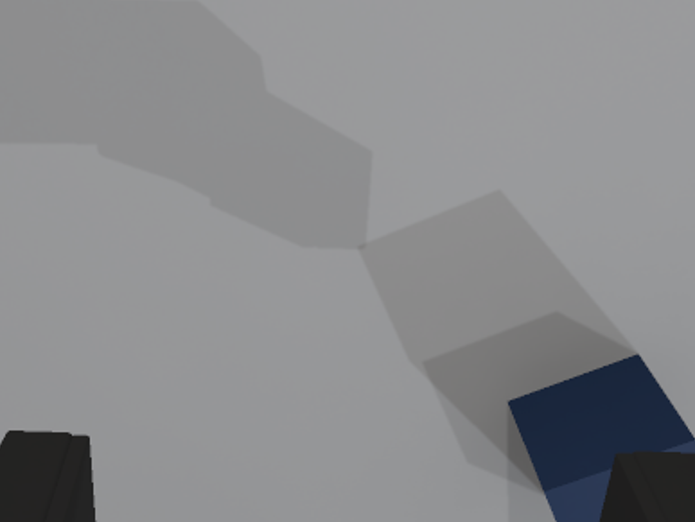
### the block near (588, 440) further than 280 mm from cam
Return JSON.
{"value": false}

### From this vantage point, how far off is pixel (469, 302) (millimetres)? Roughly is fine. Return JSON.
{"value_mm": 162}

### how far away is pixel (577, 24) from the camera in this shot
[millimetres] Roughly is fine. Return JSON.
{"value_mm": 142}

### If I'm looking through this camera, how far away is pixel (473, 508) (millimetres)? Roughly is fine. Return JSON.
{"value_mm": 183}

